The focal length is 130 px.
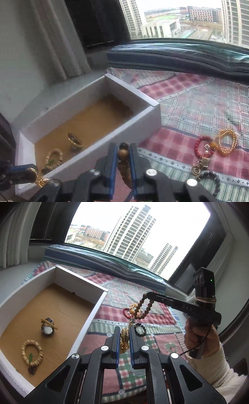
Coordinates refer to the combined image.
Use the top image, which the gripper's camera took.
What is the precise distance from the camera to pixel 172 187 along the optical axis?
0.066 meters

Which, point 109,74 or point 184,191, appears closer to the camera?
point 184,191

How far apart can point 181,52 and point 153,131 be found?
41.3 cm

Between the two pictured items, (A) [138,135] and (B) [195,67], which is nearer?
(A) [138,135]

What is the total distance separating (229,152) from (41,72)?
125.3 cm

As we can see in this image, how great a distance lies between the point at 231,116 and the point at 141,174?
17.05 inches

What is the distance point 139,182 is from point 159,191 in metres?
0.016

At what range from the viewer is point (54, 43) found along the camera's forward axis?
80.1cm

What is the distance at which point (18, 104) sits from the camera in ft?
2.641

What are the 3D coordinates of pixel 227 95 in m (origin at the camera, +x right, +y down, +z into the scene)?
(0.412, -0.033, 0.414)

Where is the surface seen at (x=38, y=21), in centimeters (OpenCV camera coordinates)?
(-60.6, -59.0, 67.0)

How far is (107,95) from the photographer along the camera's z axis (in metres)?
0.607

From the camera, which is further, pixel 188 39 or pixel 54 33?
pixel 54 33

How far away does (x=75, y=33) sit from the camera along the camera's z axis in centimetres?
75.8

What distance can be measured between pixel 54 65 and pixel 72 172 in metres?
1.008

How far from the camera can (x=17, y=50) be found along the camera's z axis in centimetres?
71.9

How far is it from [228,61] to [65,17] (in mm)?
952

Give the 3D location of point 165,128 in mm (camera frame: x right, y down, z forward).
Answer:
(126, 84, 388)

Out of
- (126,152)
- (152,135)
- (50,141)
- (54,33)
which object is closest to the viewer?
(126,152)

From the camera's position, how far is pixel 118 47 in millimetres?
801

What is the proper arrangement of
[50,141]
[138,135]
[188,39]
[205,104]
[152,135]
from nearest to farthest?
[138,135]
[152,135]
[205,104]
[50,141]
[188,39]

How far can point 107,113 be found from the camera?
1.690 feet

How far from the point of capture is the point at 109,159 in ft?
0.306
